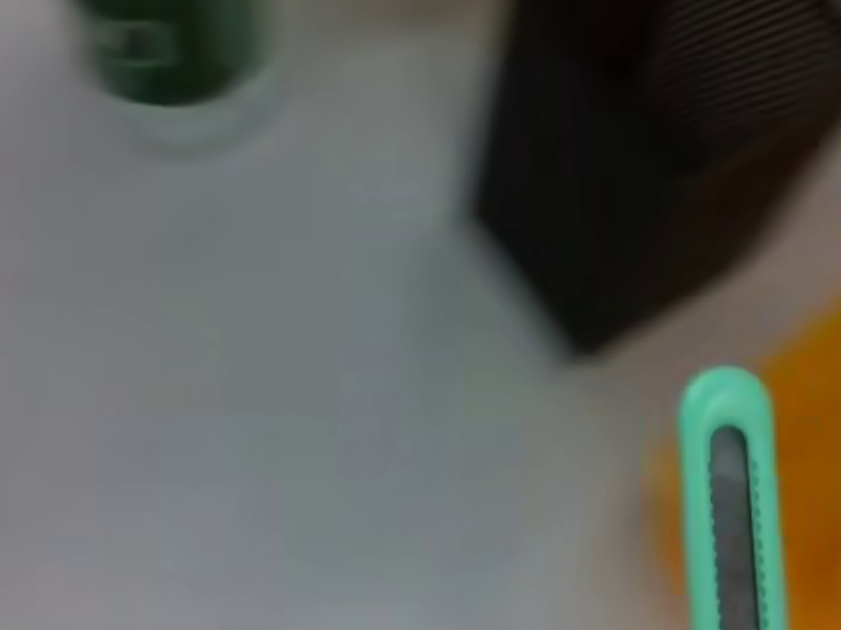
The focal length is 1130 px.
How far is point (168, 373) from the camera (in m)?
0.350
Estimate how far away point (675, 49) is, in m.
0.331
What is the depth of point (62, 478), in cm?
33.5
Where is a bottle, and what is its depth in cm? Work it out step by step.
Pixel: (172, 21)
Endpoints: (83, 45), (270, 39)
Apparent size = √((270 − 83)² + (45 − 39)²) = 187 px
Physical size ≈ 5.8 cm
Distance from the camera = focal length × physical size ÷ apparent size = 1130 × 5.8 ÷ 187 = 35.0 cm
